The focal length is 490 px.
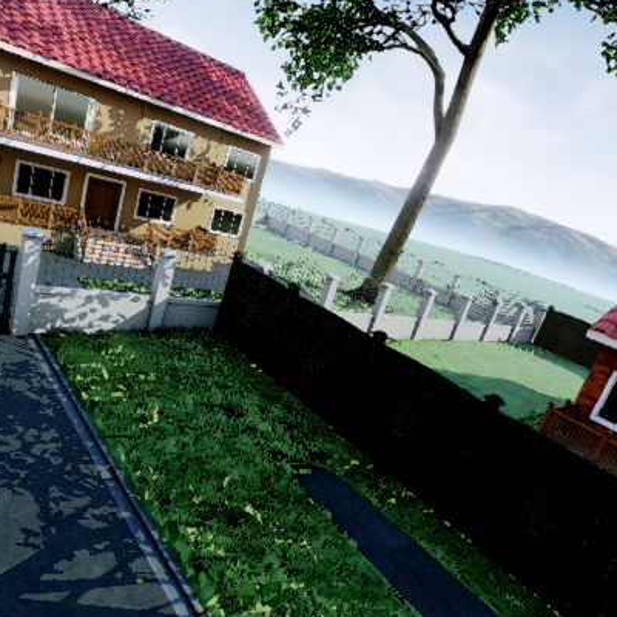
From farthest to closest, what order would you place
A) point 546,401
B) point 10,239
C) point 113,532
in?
point 546,401, point 10,239, point 113,532

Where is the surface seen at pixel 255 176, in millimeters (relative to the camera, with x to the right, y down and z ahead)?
(-2859, -6832, 25950)

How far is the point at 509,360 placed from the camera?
80.3ft

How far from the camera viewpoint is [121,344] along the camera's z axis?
12340 mm

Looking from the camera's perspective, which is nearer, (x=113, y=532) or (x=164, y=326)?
(x=113, y=532)

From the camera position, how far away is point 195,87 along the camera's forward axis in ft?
76.8

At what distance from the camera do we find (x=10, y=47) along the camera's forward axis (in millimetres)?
16996

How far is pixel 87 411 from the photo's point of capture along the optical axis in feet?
30.7

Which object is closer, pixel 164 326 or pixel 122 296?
pixel 122 296

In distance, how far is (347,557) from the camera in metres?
7.48

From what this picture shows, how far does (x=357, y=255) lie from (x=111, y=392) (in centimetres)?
3298

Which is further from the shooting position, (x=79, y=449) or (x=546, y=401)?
(x=546, y=401)

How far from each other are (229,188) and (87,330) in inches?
484

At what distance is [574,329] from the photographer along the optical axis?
29.4m

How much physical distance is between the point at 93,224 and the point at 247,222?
8114 millimetres

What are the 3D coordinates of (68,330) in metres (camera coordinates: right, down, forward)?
(-6.11, 0.59, 12.23)

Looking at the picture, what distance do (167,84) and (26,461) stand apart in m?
19.3

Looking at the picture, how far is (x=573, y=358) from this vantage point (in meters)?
29.3

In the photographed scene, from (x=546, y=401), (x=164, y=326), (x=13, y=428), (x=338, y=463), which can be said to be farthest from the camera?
(x=546, y=401)

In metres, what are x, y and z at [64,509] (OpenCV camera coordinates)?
(-3.49, 2.87, 6.75)

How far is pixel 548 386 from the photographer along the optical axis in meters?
21.7

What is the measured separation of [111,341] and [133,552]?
682 cm

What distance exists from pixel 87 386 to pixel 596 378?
12.6 m
